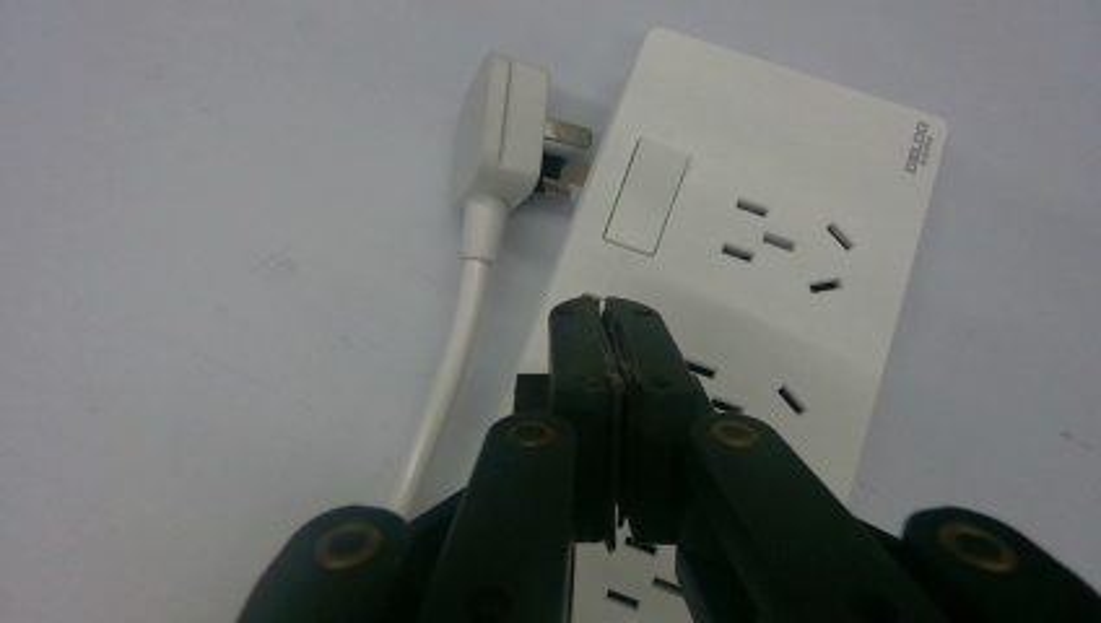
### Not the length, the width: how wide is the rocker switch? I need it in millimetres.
Somewhere near 13mm.

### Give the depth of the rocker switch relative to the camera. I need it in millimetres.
143mm or so.

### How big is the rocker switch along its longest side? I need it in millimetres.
It comes to about 29mm.

